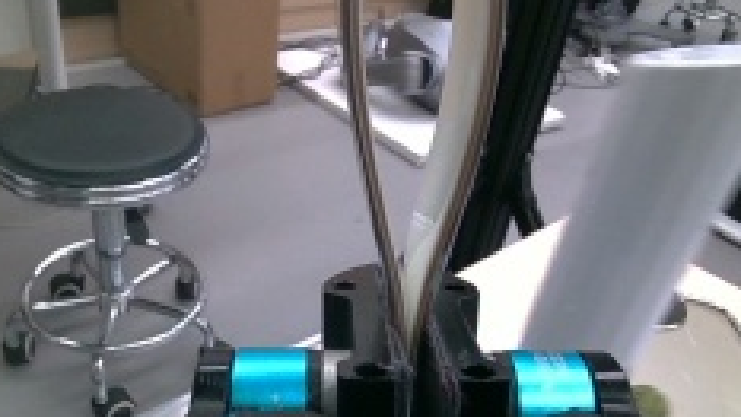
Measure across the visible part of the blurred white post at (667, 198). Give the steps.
True span ≈ 1.9 cm
Edge pixels: (593, 159), (711, 221)
Apparent span = √((711 - 593)² + (221 - 159)²) = 133 px
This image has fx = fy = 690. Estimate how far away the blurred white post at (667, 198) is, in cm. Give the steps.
Depth = focal length · true span / apparent span = 690 · 1.9 / 133 = 9.9 cm
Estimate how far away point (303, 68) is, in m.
2.436
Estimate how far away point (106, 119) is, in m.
1.062
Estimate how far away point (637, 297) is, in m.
0.106
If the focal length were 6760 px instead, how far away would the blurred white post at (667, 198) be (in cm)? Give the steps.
Depth = focal length · true span / apparent span = 6760 · 1.9 / 133 = 96.6 cm
